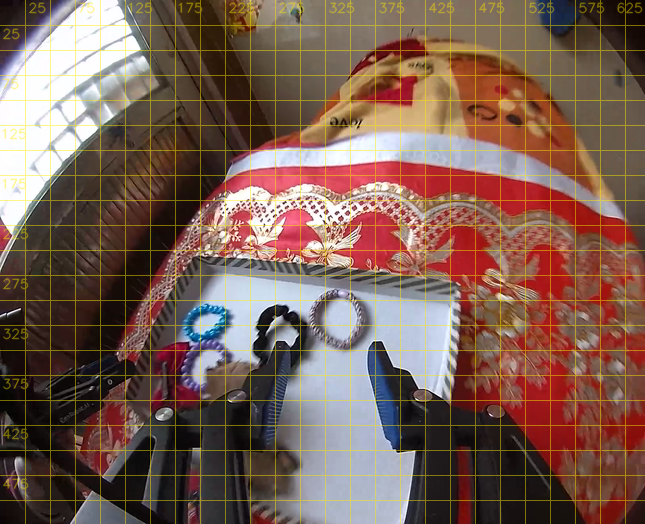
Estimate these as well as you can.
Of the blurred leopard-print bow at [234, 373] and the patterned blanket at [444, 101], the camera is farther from the patterned blanket.
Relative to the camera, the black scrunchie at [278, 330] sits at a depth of 25.4 cm.
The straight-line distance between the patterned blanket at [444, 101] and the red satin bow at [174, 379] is 53.4 cm.
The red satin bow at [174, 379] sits 24.1 cm from the camera.
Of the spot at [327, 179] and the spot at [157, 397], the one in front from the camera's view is the spot at [157, 397].
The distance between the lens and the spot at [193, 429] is 6.2 cm.
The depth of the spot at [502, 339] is 18.5 cm.
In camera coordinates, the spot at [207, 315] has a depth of 29.4 cm.
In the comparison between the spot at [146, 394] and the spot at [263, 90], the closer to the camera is the spot at [146, 394].
